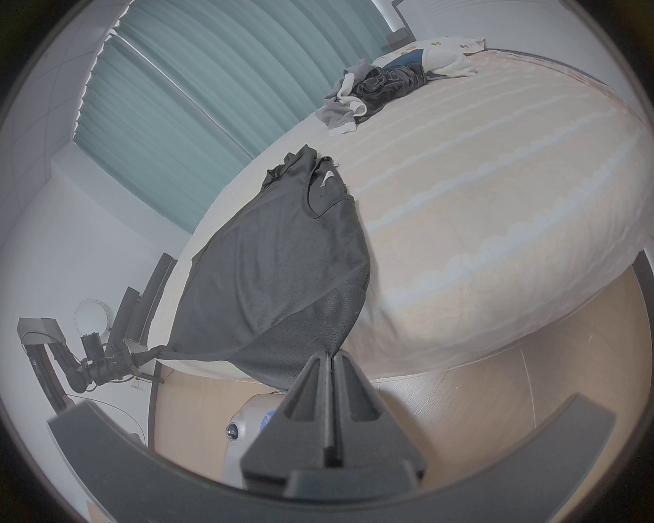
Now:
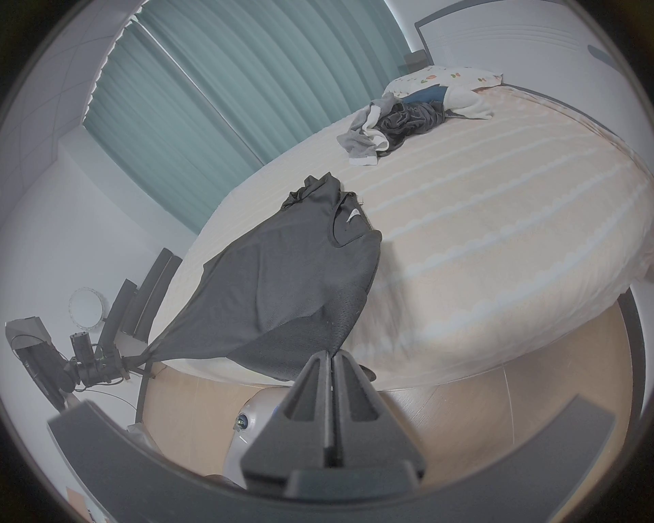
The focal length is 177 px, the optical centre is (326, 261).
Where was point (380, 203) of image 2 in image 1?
[356, 160]
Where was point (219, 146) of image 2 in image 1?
[208, 146]
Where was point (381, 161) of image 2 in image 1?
[360, 126]
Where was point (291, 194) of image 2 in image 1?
[269, 172]
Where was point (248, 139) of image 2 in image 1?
[236, 135]
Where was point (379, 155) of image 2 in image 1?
[358, 121]
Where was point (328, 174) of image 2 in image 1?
[305, 146]
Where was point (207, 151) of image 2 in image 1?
[197, 152]
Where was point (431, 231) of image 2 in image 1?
[412, 172]
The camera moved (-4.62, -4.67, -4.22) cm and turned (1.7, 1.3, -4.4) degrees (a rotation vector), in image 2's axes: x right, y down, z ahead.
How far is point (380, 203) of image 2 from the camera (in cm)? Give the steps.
Same point in image 1: (356, 160)
Lens distortion: too large to triangulate
Depth by eye: about 31.8 cm
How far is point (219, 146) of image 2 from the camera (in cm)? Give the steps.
Same point in image 1: (208, 146)
Lens distortion: too large to triangulate
Depth by eye: about 141.7 cm
